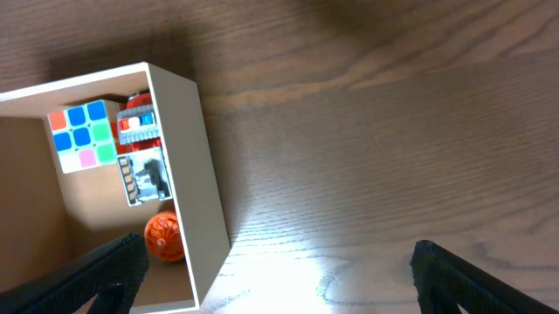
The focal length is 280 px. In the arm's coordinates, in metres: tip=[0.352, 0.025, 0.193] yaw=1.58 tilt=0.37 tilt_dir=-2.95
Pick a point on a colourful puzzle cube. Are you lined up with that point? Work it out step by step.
Colourful puzzle cube: pixel (80, 125)
Spot straight below the gripper: (291, 177)
Error right in the picture ≈ -0.187 m
Error up in the picture ≈ 0.051 m
Picture right, in the arm's axes = (cos(yaw), sin(yaw)) = (cos(1.58), sin(1.58)) = (-0.009, 1.000)
Picture up, in the arm's axes = (-sin(yaw), cos(yaw)) = (-1.000, -0.009)
Move = error right × picture right + error up × picture up = -0.187 × (-0.009, 1.000) + 0.051 × (-1.000, -0.009) = (-0.049, -0.187) m
Target = tip + move = (0.352, 0.025) + (-0.049, -0.187) = (0.303, -0.162) m
Length of the move = √((-0.049)² + (-0.187)²) = 0.193 m
Lined up (within 0.02 m)? 0.193 ≥ 0.02, so no
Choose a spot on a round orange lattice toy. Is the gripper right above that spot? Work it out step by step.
Round orange lattice toy: pixel (162, 232)
Spot straight below the gripper: (291, 177)
Error right in the picture ≈ -0.127 m
Error up in the picture ≈ -0.054 m
Picture right, in the arm's axes = (cos(yaw), sin(yaw)) = (cos(1.58), sin(1.58)) = (-0.009, 1.000)
Picture up, in the arm's axes = (-sin(yaw), cos(yaw)) = (-1.000, -0.009)
Move = error right × picture right + error up × picture up = -0.127 × (-0.009, 1.000) + (-0.054) × (-1.000, -0.009) = (0.055, -0.127) m
Target = tip + move = (0.352, 0.025) + (0.055, -0.127) = (0.407, -0.102) m
Length of the move = √(0.055² + (-0.127)²) = 0.138 m
Lined up (within 0.02 m)? 0.138 ≥ 0.02, so no
